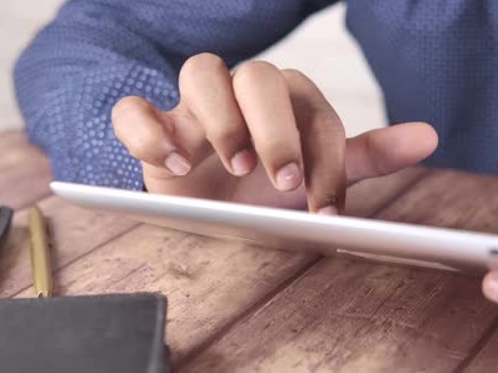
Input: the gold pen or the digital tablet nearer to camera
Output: the digital tablet
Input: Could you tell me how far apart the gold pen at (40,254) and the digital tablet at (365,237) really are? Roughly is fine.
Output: around 181 millimetres
